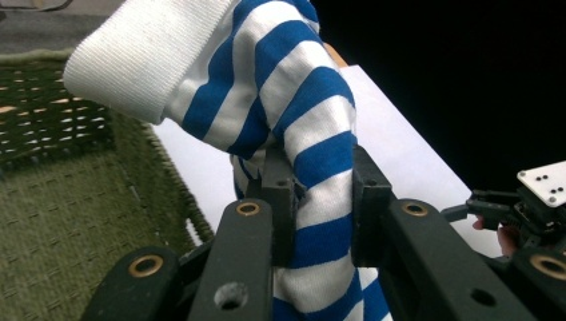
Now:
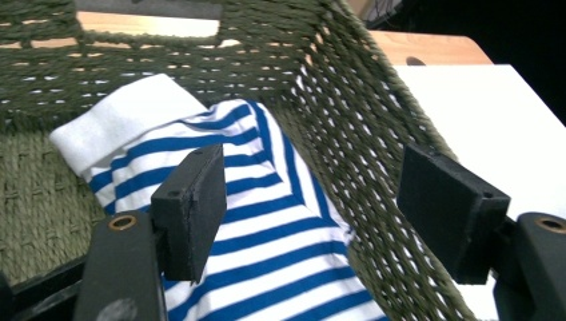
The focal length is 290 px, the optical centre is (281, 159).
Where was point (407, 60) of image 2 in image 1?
hidden
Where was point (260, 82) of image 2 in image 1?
[69, 132]
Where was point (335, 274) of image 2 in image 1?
hidden
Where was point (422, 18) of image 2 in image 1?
hidden
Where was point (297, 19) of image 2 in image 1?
hidden
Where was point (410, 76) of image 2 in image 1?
hidden
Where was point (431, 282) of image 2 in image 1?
hidden
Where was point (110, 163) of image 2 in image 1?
out of view
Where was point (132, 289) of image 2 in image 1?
on the gripper
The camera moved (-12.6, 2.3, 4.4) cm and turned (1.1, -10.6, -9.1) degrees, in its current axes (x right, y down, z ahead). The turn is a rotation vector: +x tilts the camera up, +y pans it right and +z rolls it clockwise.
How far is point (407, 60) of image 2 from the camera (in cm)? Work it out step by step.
Match in image 1: hidden, so can't triangulate
Estimated depth ≈ 48.3 cm
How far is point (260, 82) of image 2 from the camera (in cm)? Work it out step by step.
Match in image 1: (69, 132)
Lens distortion: small
Without the rotation = (69, 132) rotated by (-1.1, 10.6, 9.1) degrees = (148, 114)
Shift in x = 148 - 260 = -112 px
Pixels from centre = 148 - 281 = -133 px
Depth = (focal length × move right - pixels from centre × move ahead) / shift = (290 × (-12.6) - (-133) × 4.4) / (-112) = (-3654 - (-585.2)) / (-112) = -3068.8 / (-112) = 27.4 cm
